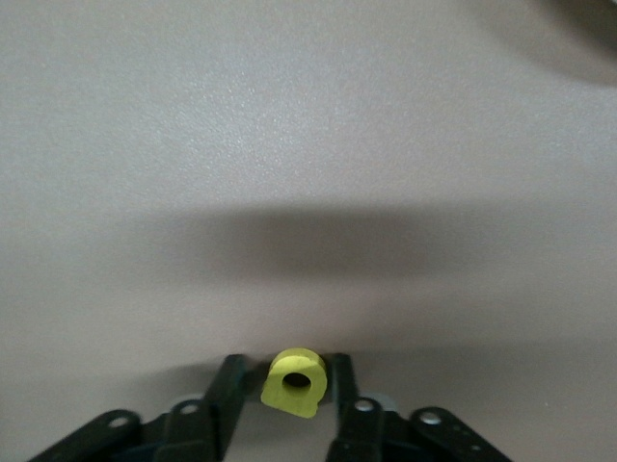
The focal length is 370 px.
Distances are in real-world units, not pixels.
Straight-line distance, pixel (170,60) to pixel (173,33): 0.009 metres.
Measured in 3D, the distance from pixel (575,60) to pixel (193,46) is 0.142 metres.
The picture puts pixel (173,33) at a depth of 0.134 metres.
The distance separating pixel (64,405) and pixel (418,74) is roughly 0.192 metres.
Relative to the camera, pixel (575,60) sits at a depth of 0.139 metres.
The picture puts pixel (64,405) at a depth of 0.152 metres.
